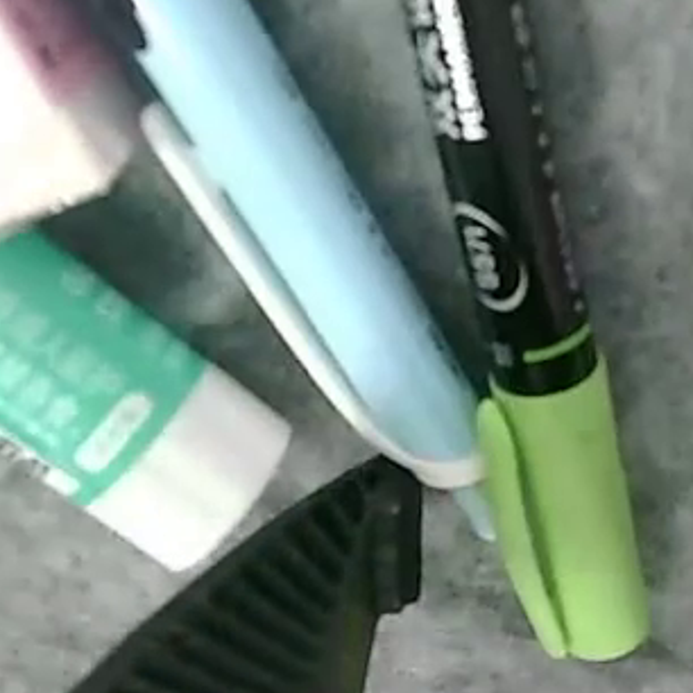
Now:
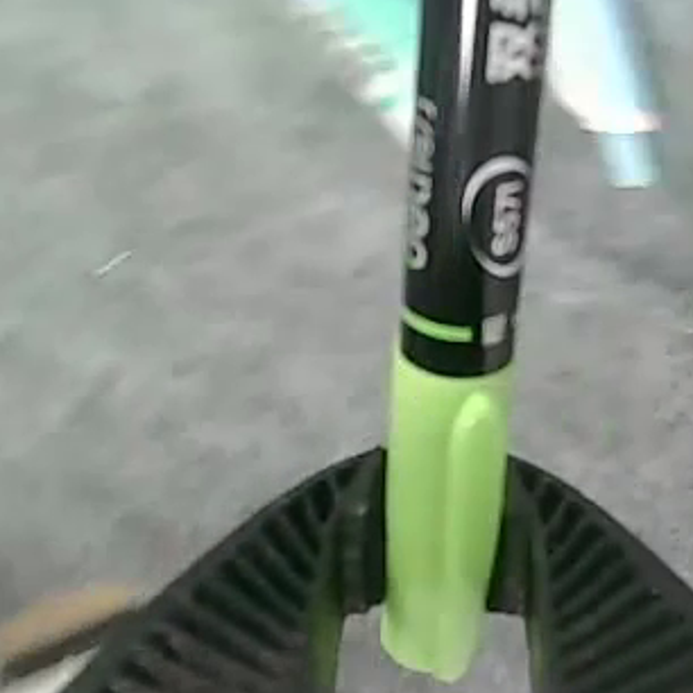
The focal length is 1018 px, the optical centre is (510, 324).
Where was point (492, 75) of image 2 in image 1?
moved
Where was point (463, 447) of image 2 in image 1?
moved
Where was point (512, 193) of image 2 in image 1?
moved
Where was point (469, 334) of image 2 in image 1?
moved
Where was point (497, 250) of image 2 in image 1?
moved
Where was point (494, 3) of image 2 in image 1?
moved
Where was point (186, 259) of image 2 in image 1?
out of view
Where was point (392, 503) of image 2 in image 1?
moved
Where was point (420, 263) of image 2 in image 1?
moved
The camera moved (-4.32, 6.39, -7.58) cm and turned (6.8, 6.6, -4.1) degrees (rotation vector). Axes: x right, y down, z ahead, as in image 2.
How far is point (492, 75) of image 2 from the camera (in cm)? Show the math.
In image 1: it moved, so can't triangulate
Depth by eye ≈ 9.6 cm
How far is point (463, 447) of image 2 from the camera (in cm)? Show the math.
In image 1: it moved, so can't triangulate
Depth by eye ≈ 11.4 cm
